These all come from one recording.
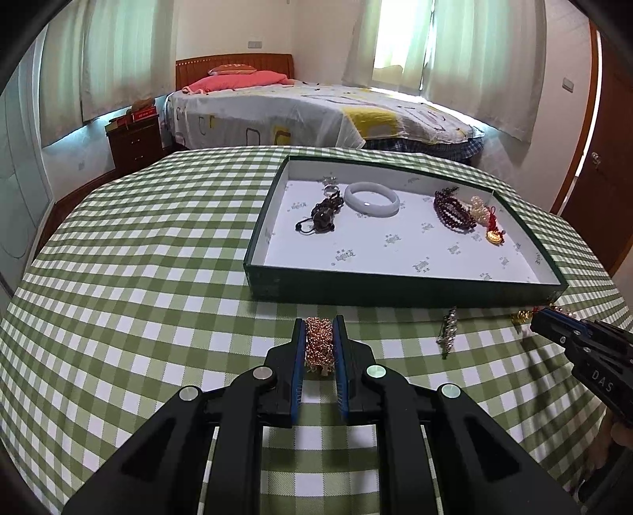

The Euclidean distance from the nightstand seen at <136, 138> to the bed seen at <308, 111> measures 168.7cm.
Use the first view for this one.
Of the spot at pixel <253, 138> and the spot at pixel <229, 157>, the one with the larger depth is the spot at pixel <253, 138>.
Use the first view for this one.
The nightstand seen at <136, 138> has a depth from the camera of 129.7cm.
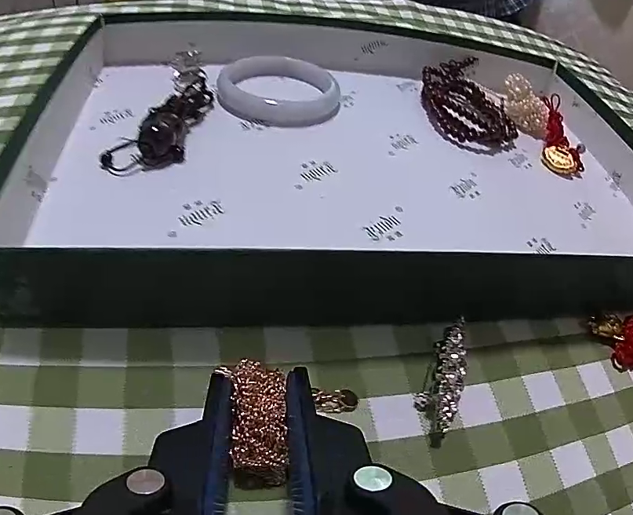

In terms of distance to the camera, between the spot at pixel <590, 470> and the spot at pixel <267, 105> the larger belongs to the spot at pixel <267, 105>.
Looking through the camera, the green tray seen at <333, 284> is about 14.0cm away.
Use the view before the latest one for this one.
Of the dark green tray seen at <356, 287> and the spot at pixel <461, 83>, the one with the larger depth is the spot at pixel <461, 83>.
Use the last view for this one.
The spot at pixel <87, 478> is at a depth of 10.8cm.
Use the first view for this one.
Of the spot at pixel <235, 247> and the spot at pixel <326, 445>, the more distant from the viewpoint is the spot at pixel <235, 247>.
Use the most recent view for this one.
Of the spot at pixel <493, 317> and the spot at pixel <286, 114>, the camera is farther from the spot at pixel <286, 114>.
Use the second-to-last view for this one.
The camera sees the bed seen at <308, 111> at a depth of 55.7cm.
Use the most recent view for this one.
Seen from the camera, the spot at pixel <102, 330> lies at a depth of 14.1cm.
